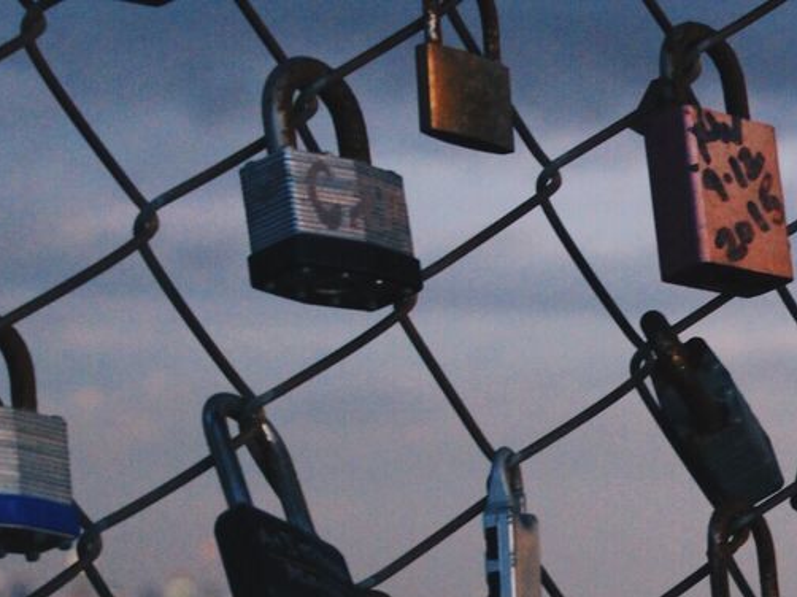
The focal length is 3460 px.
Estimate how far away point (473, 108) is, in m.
1.04
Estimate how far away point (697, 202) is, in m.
1.05
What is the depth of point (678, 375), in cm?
108.0
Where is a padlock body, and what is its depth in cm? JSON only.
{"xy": [716, 200], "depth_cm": 106.1}
